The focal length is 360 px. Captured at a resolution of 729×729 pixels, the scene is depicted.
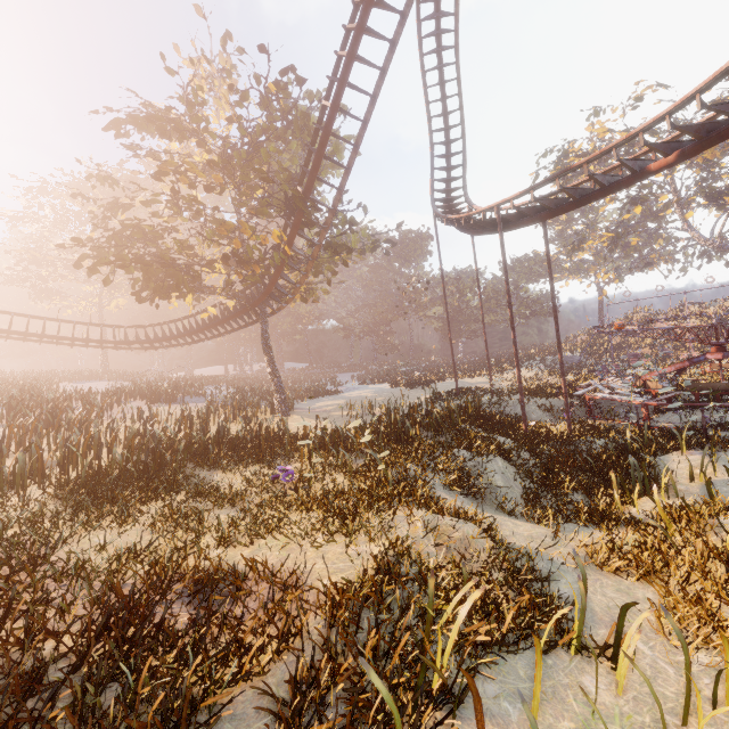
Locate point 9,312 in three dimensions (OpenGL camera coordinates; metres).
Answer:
(-25.49, 3.72, -26.19)

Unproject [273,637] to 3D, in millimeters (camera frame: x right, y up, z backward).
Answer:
(-986, -2969, -3967)

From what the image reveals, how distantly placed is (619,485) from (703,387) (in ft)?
33.4

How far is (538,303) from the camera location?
228 feet

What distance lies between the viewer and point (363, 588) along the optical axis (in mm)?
5023

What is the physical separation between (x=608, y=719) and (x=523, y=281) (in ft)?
257

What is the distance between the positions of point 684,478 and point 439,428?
712 centimetres

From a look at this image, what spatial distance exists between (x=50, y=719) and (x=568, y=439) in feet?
53.9

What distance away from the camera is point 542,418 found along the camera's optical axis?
18969 mm

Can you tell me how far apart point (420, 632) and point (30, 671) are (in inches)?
152

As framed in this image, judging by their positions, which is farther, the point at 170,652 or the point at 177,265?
the point at 177,265

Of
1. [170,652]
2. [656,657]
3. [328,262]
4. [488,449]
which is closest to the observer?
[170,652]

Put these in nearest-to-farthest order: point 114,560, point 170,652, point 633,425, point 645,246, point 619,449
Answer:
point 170,652
point 114,560
point 619,449
point 633,425
point 645,246

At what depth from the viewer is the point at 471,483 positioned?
33.0 ft

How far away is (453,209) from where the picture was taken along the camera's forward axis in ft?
75.0

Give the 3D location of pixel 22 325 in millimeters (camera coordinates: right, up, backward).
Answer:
(-55757, 6401, -59375)

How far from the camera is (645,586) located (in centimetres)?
642

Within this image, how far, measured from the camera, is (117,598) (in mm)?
4570

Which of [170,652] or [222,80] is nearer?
[170,652]

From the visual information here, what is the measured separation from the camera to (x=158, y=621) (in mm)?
4121

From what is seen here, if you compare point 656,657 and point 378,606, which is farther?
point 656,657

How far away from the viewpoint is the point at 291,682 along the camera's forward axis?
10.5 feet

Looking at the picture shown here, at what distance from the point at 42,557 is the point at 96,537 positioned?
95cm
